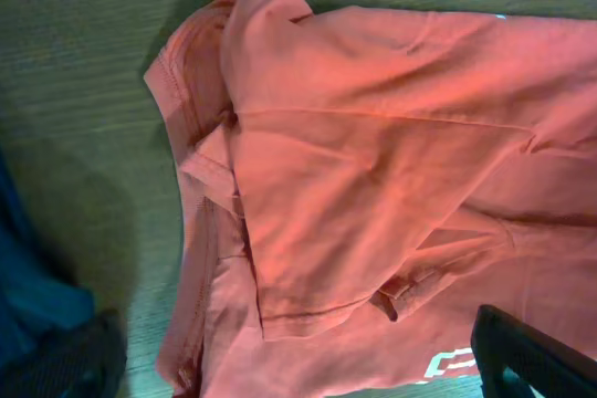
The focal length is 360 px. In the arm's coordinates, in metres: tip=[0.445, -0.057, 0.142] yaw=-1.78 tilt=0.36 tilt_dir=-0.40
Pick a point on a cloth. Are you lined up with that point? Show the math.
Cloth: pixel (412, 147)
Spot straight below the gripper: (284, 230)
Offset right in the picture ≈ 0.083 m
Offset up in the picture ≈ 0.055 m
Picture right, in the arm's axes = (cos(yaw), sin(yaw)) = (cos(-1.78), sin(-1.78)) = (-0.208, -0.978)
Picture up, in the arm's axes = (-sin(yaw), cos(yaw)) = (0.978, -0.208)
Move = offset right · picture right + offset up · picture up = 0.083 · (-0.208, -0.978) + 0.055 · (0.978, -0.208) = (0.037, -0.093) m
New position = tip + move = (0.445, -0.057) + (0.037, -0.093) = (0.482, -0.150) m
Distance to move = √(0.037² + (-0.093)²) = 0.100 m
Lined up (within 0.02 m)? 0.100 ≥ 0.02, so no
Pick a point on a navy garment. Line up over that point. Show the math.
Navy garment: pixel (11, 304)
Spot straight below the gripper: (284, 230)
Offset right in the picture ≈ -0.155 m
Offset up in the picture ≈ -0.038 m
Picture right, in the arm's axes = (cos(yaw), sin(yaw)) = (cos(-1.78), sin(-1.78)) = (-0.208, -0.978)
Picture up, in the arm's axes = (-sin(yaw), cos(yaw)) = (0.978, -0.208)
Move = offset right · picture right + offset up · picture up = -0.155 · (-0.208, -0.978) + (-0.038) · (0.978, -0.208) = (-0.005, 0.159) m
New position = tip + move = (0.445, -0.057) + (-0.005, 0.159) = (0.440, 0.102) m
Distance to move = √((-0.005)² + 0.159²) = 0.159 m
Lined up before moving (within 0.02 m)? 0.159 ≥ 0.02, so no
